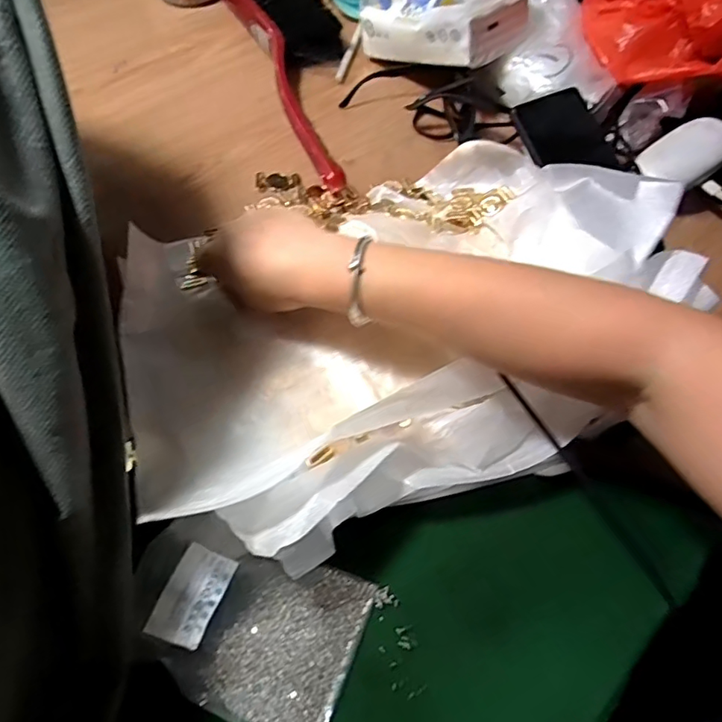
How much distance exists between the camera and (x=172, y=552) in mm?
314

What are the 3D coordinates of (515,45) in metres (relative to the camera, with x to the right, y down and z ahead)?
(0.154, -0.314, 0.504)

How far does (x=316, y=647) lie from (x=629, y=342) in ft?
0.787

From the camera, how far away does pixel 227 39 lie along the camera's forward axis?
0.603 meters

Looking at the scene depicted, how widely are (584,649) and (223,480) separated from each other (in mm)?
240

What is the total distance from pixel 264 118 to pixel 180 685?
500mm

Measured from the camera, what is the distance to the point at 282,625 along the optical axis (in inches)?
12.45

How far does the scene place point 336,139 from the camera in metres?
0.530

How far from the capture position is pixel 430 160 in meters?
0.513

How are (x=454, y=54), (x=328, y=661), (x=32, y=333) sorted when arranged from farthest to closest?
(x=454, y=54) → (x=328, y=661) → (x=32, y=333)

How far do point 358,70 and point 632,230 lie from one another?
393 mm

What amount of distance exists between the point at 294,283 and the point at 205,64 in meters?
0.411

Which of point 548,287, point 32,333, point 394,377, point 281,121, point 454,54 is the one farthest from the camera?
point 281,121

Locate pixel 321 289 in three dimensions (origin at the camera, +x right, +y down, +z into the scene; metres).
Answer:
(-0.024, -0.043, 0.317)

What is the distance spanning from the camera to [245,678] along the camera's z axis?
309 mm

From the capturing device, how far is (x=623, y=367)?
251mm

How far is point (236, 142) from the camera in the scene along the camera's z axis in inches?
20.92

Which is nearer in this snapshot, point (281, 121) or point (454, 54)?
point (454, 54)

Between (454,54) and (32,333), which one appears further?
(454,54)

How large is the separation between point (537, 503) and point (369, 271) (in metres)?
0.195

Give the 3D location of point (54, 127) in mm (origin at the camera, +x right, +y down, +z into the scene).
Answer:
(-134, -103, 232)

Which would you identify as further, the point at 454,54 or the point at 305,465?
the point at 454,54

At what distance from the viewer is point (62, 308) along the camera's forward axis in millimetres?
232
